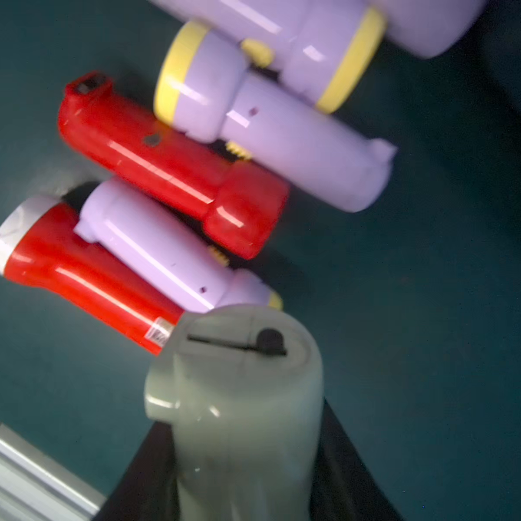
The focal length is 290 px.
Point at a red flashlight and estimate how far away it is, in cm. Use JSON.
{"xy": [227, 194], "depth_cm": 15.1}
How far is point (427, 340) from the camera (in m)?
0.211
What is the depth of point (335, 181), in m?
0.156
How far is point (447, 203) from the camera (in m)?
0.188
